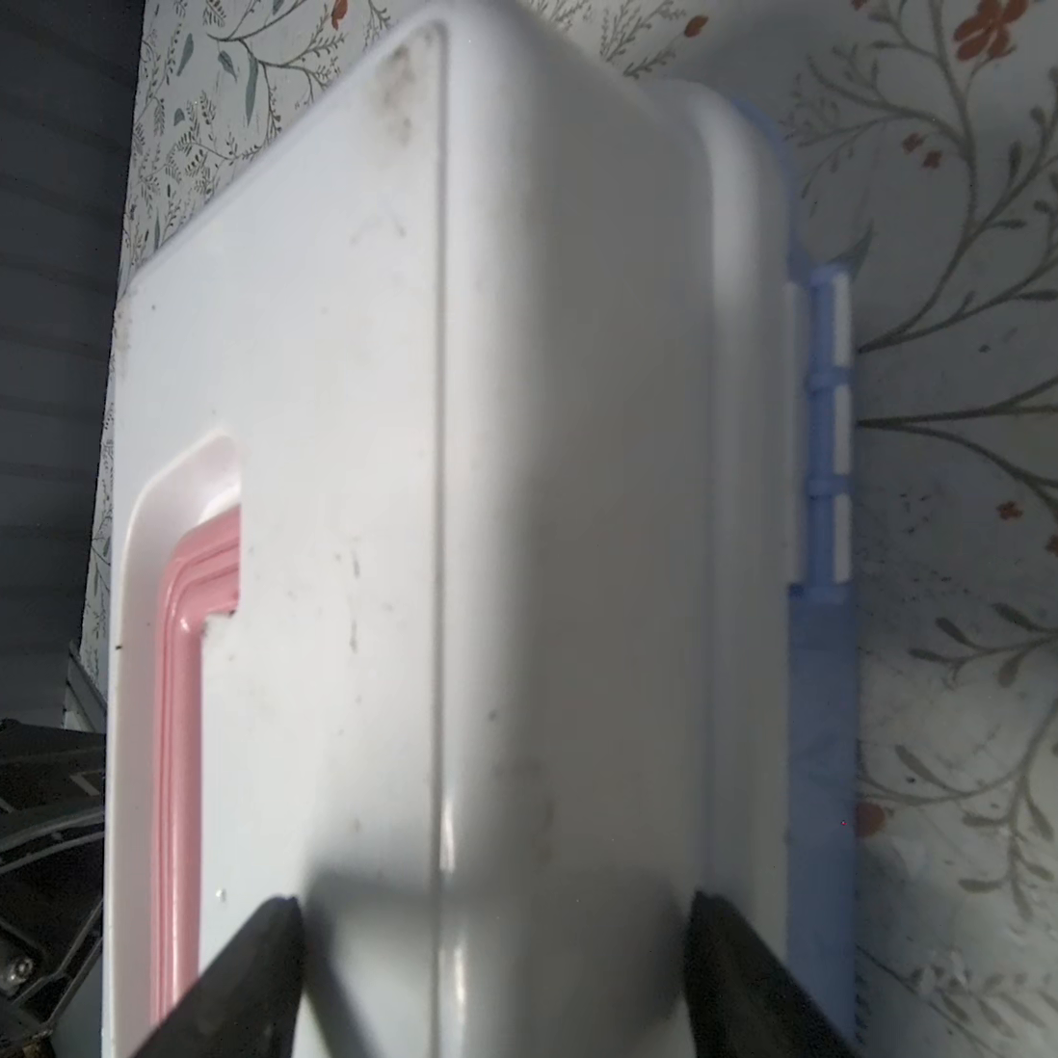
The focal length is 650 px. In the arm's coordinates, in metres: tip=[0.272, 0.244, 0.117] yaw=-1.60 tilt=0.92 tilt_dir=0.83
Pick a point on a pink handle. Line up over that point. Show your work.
Pink handle: pixel (199, 592)
Spot straight below the gripper: (491, 934)
Gap right in the picture ~ -0.064 m
Gap up in the picture ~ 0.048 m
Picture right, in the arm's axes = (cos(yaw), sin(yaw)) = (cos(-1.60), sin(-1.60)) = (-0.029, -1.000)
Picture up, in the arm's axes = (-sin(yaw), cos(yaw)) = (1.000, -0.029)
Move = gap right * picture right + gap up * picture up = -0.064 * (-0.029, -1.000) + 0.048 * (1.000, -0.029) = (0.050, 0.063) m
Goal = tip + move = (0.272, 0.244) + (0.050, 0.063) = (0.322, 0.307) m
Distance to move = sqrt(0.050**2 + 0.063**2) = 0.080 m
Lined up already (within 0.02 m)? 0.080 >= 0.02, so no
